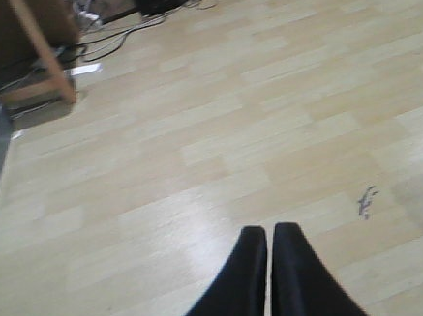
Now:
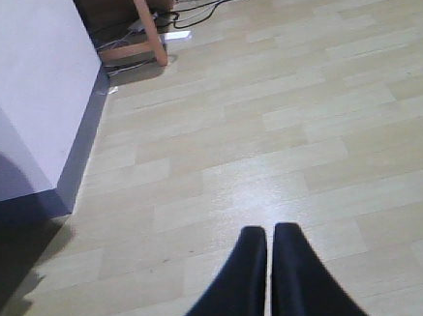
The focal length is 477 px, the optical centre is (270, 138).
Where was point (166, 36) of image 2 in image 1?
[74, 71]
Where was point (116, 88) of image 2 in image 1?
[20, 132]
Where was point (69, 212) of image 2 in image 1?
out of view
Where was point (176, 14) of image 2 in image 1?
[84, 46]
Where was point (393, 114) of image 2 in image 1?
[312, 136]
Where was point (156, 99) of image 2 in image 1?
[65, 140]
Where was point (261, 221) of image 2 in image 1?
[185, 264]
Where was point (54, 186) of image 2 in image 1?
out of view
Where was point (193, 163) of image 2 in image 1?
[108, 209]
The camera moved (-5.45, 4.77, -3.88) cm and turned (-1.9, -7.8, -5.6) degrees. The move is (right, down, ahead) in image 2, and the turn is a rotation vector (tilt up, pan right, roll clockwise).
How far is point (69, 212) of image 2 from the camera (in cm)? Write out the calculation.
In image 1: out of view, so can't triangulate
Depth: about 153.5 cm
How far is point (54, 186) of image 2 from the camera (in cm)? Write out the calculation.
In image 1: out of view, so can't triangulate
Depth: about 148.4 cm
